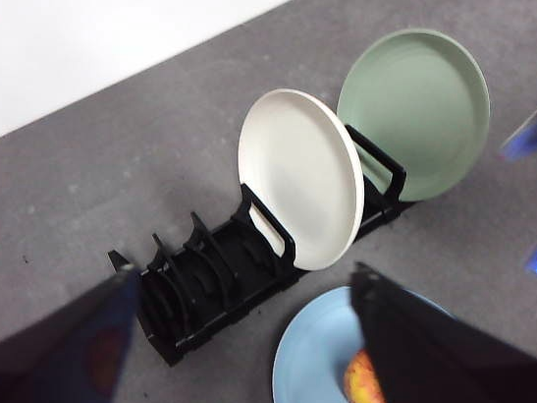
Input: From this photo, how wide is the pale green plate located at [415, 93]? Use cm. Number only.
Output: 14.6
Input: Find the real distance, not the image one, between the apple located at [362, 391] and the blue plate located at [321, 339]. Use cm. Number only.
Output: 9.7
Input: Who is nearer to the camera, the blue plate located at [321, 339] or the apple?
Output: apple
